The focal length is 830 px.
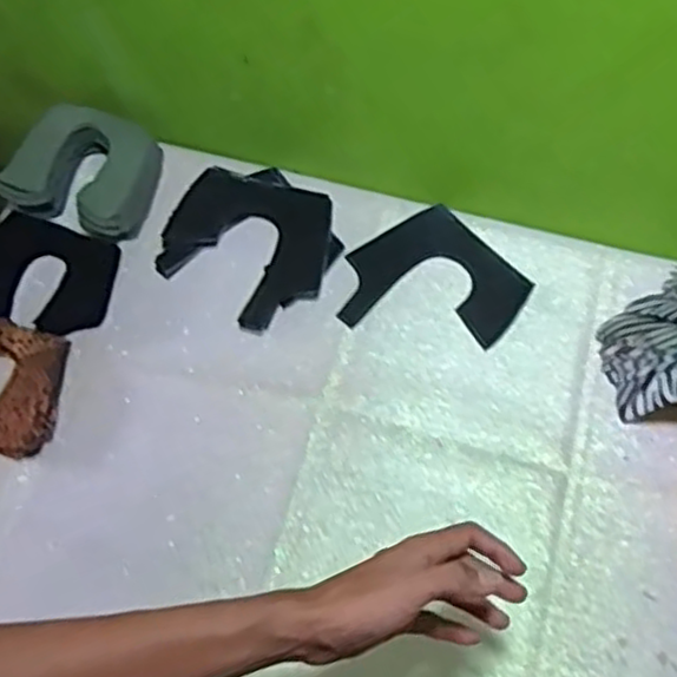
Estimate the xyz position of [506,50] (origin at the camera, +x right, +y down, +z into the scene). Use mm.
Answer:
(153, -263, 741)

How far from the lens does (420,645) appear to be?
759mm

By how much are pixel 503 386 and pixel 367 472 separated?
0.17 m

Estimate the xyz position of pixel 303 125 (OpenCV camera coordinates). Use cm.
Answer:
(-3.7, -23.3, 90.4)

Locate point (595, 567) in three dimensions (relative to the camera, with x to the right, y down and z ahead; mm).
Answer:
(244, 217, 779)

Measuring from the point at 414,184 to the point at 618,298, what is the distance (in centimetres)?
26.3

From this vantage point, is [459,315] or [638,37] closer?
[638,37]

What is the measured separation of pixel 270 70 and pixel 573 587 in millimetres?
586

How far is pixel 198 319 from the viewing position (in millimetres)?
905

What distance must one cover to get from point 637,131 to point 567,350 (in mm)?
239

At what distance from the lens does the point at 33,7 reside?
35.10 inches

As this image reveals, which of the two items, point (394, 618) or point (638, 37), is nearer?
point (394, 618)

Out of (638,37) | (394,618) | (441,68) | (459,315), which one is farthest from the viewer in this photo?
(459,315)

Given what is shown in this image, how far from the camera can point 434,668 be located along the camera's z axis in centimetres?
74.8

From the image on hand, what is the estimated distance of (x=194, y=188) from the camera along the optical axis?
964 millimetres

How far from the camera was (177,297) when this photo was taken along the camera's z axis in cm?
91.7

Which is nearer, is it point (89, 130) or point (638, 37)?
point (638, 37)

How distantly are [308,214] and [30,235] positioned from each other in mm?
304

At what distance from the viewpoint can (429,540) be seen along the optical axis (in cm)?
54.1

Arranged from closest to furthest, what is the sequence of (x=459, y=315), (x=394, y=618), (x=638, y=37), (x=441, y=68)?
(x=394, y=618) < (x=638, y=37) < (x=441, y=68) < (x=459, y=315)

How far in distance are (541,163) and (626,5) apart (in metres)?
0.22

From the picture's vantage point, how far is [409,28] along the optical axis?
0.74 meters

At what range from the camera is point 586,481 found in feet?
2.68
